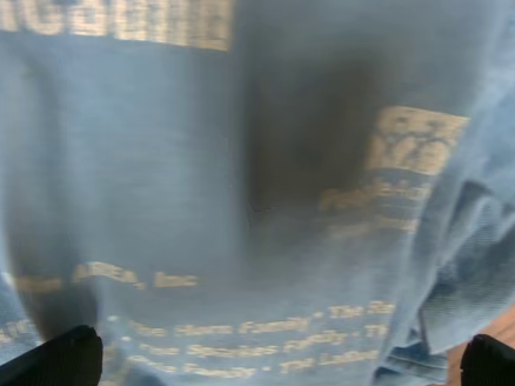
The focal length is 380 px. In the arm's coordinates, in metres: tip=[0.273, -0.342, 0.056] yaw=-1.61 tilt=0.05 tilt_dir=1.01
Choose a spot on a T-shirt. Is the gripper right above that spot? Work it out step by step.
T-shirt: pixel (238, 180)
Spot straight below the gripper: (284, 303)
Offset right in the image ≈ -0.012 m
Offset up in the image ≈ 0.039 m
Image right, in the arm's axes = (cos(yaw), sin(yaw)) = (cos(-1.61), sin(-1.61)) = (-0.039, -0.999)
Image up, in the arm's axes = (-sin(yaw), cos(yaw)) = (0.999, -0.039)
Move = offset right · image right + offset up · image up = -0.012 · (-0.039, -0.999) + 0.039 · (0.999, -0.039) = (0.039, 0.010) m
Target = tip + move = (0.273, -0.342) + (0.039, 0.010) = (0.312, -0.332) m
Length of the move = √(0.039² + 0.010²) = 0.040 m
Lined up (within 0.02 m)? 0.040 ≥ 0.02, so no
